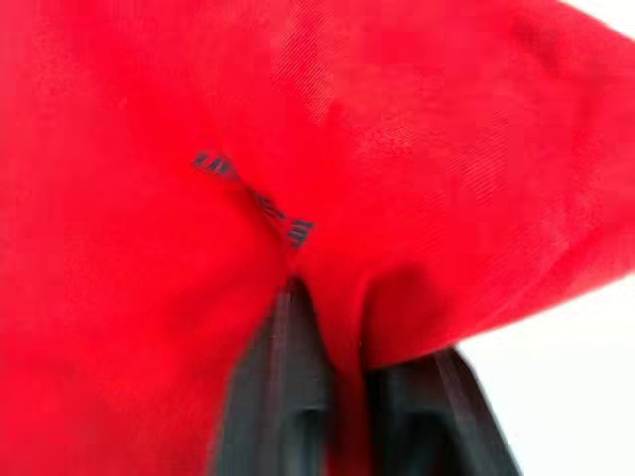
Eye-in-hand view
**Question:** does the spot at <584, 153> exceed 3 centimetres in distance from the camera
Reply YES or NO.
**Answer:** YES

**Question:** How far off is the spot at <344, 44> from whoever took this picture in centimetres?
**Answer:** The depth is 8.3 centimetres.

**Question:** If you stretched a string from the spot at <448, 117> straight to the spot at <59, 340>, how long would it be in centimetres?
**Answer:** ~10.4 centimetres

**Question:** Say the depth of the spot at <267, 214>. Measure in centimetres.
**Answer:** Close to 9.1 centimetres.

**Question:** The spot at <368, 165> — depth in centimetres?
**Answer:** Somewhere near 7.1 centimetres.

